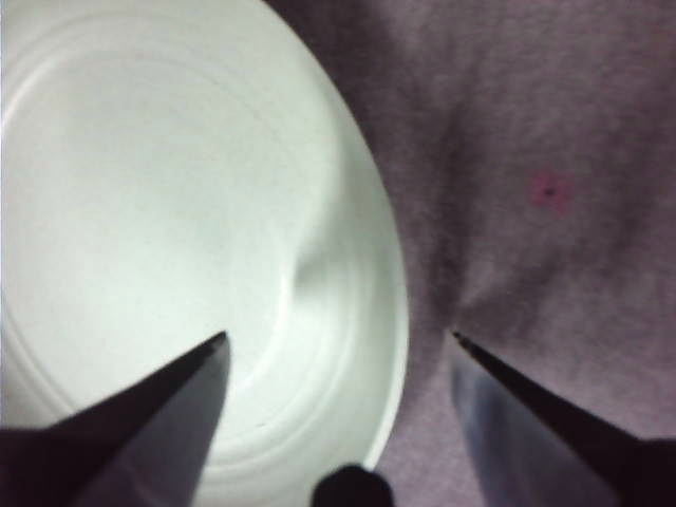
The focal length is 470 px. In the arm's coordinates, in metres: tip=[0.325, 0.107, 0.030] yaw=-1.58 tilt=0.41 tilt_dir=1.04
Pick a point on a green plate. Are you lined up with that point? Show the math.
Green plate: pixel (160, 211)
Going straight down, the gripper lands at: (362, 327)
Error right in the picture ≈ -0.076 m
Error up in the picture ≈ 0.032 m
Picture right, in the arm's axes = (cos(yaw), sin(yaw)) = (cos(-1.58), sin(-1.58)) = (-0.009, -1.000)
Picture up, in the arm's axes = (-sin(yaw), cos(yaw)) = (1.000, -0.009)
Move = error right * picture right + error up * picture up = -0.076 * (-0.009, -1.000) + 0.032 * (1.000, -0.009) = (0.033, 0.076) m
Goal = tip + move = (0.325, 0.107) + (0.033, 0.076) = (0.358, 0.183) m
Distance to move = sqrt(0.033^2 + 0.076^2) = 0.083 m
Lined up (within 0.02 m)? 0.083 >= 0.02, so no
